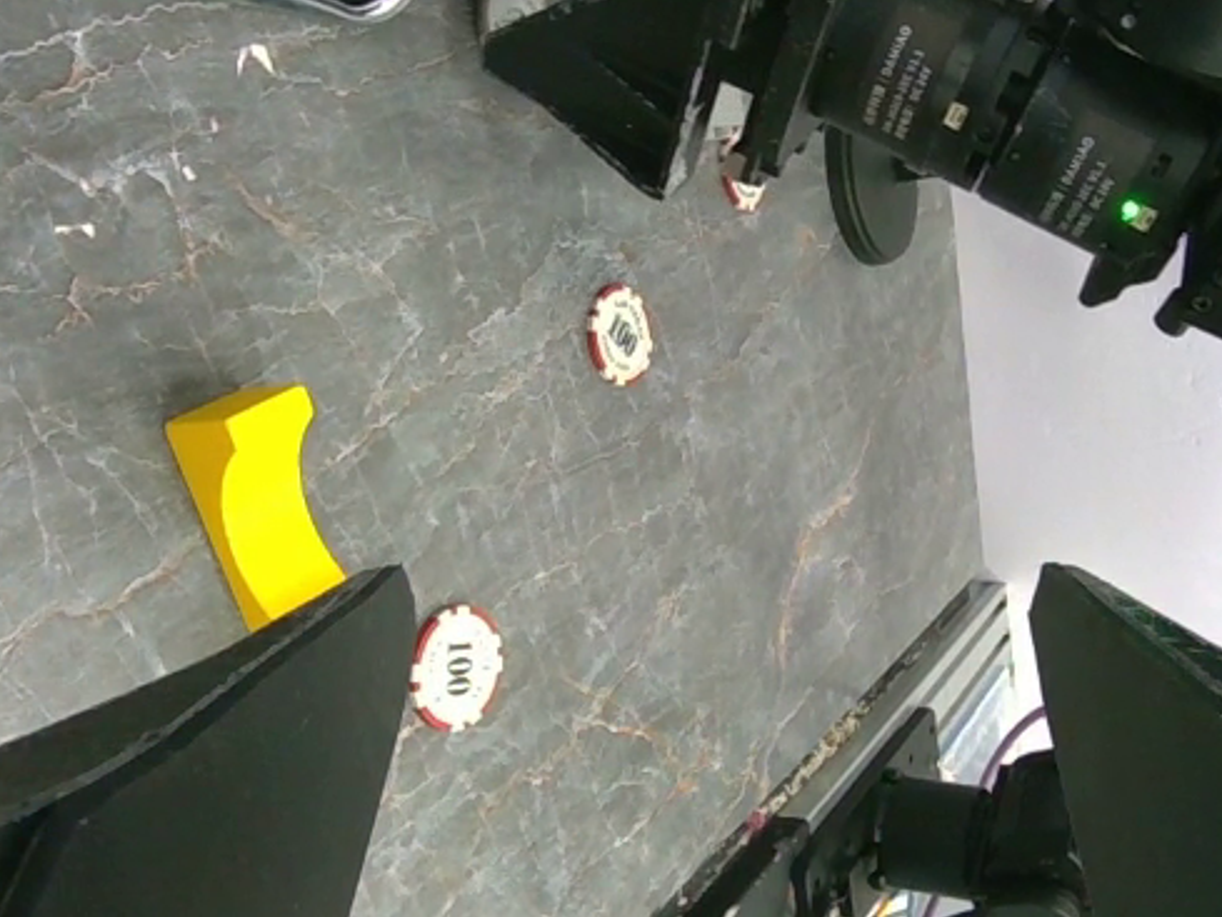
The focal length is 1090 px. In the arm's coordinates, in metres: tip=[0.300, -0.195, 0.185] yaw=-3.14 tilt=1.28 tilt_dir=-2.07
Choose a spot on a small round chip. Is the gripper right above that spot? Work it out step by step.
Small round chip: pixel (456, 673)
Spot straight below the gripper: (46, 582)
Gap right in the picture ≈ 0.127 m
Gap up in the picture ≈ -0.029 m
Picture right, in the arm's axes = (cos(yaw), sin(yaw)) = (cos(-3.14), sin(-3.14)) = (-1.000, -0.002)
Picture up, in the arm's axes = (-sin(yaw), cos(yaw)) = (0.002, -1.000)
Move = gap right · picture right + gap up · picture up = 0.127 · (-1.000, -0.002) + (-0.029) · (0.002, -1.000) = (-0.127, 0.029) m
New position = tip + move = (0.300, -0.195) + (-0.127, 0.029) = (0.173, -0.166) m
Distance to move = √((-0.127)² + 0.029²) = 0.130 m
Lined up (within 0.02 m)? 0.130 ≥ 0.02, so no
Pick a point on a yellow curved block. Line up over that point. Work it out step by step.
Yellow curved block: pixel (236, 441)
Spot straight below the gripper: (46, 582)
Gap right in the picture ≈ 0.029 m
Gap up in the picture ≈ 0.034 m
Picture right, in the arm's axes = (cos(yaw), sin(yaw)) = (cos(-3.14), sin(-3.14)) = (-1.000, -0.002)
Picture up, in the arm's axes = (-sin(yaw), cos(yaw)) = (0.002, -1.000)
Move = gap right · picture right + gap up · picture up = 0.029 · (-1.000, -0.002) + 0.034 · (0.002, -1.000) = (-0.029, -0.034) m
New position = tip + move = (0.300, -0.195) + (-0.029, -0.034) = (0.271, -0.229) m
Distance to move = √((-0.029)² + (-0.034)²) = 0.045 m
Lined up before the move (within 0.02 m)? 0.045 ≥ 0.02, so no
